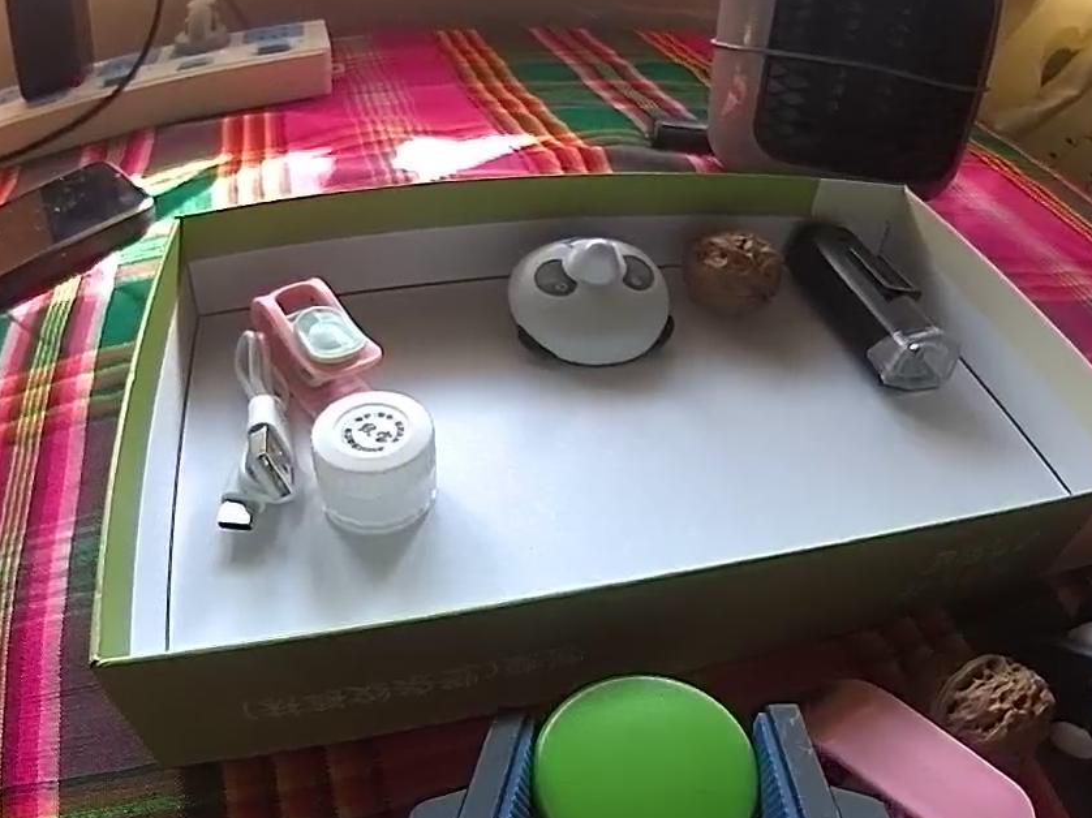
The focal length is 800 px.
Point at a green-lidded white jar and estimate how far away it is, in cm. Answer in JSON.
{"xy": [644, 776], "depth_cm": 10.9}
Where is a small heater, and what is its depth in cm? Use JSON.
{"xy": [851, 43], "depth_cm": 26.4}
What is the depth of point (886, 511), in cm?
19.8
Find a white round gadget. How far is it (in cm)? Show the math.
Pixel: (587, 297)
Edge pixels: (508, 302), (670, 302)
Size in pixels = 670 − 508 = 162 px
Real size ≈ 4.4 cm
Depth = focal length × real size ÷ size in pixels = 800 × 4.4 ÷ 162 = 21.7 cm
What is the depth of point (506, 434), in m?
0.193
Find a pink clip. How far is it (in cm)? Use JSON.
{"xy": [316, 328], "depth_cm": 17.7}
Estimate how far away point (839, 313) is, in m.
0.240
